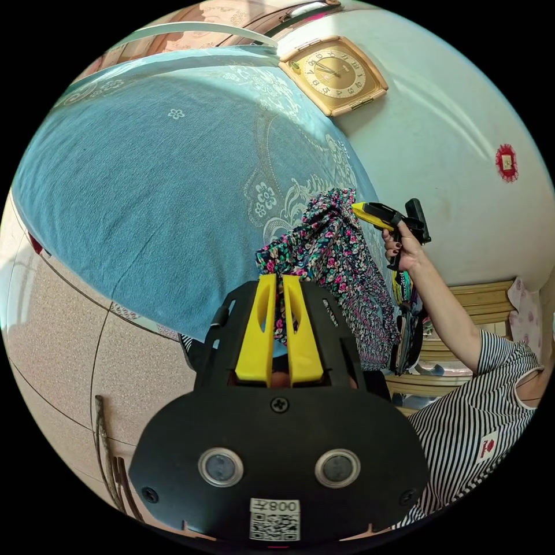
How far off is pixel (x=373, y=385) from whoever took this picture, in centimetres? Depth: 55.1 centimeters.
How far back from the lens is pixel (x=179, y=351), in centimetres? Looks like 60.9 centimeters.
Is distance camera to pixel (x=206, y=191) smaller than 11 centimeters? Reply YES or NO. NO
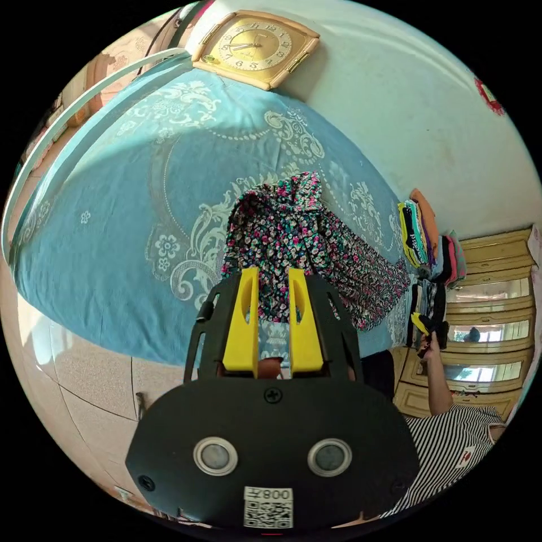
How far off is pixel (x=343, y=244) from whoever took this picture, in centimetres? Depth: 42.8 centimeters.
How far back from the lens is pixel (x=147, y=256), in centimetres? Looks like 20.7 centimeters.
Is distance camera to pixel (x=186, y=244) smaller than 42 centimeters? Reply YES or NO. YES
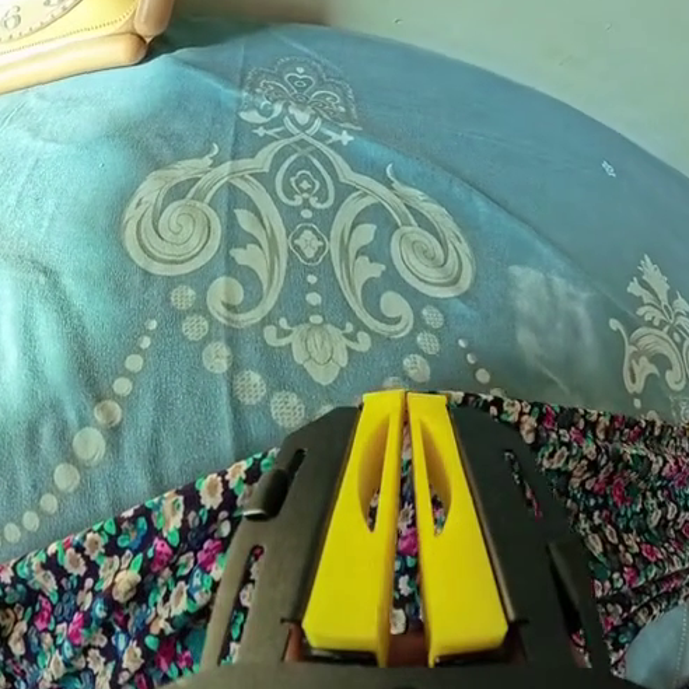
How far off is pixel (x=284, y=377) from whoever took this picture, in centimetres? Depth: 22.9 centimeters.
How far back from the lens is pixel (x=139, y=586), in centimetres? Looks like 16.3 centimeters.
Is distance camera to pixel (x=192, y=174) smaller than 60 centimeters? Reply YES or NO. YES
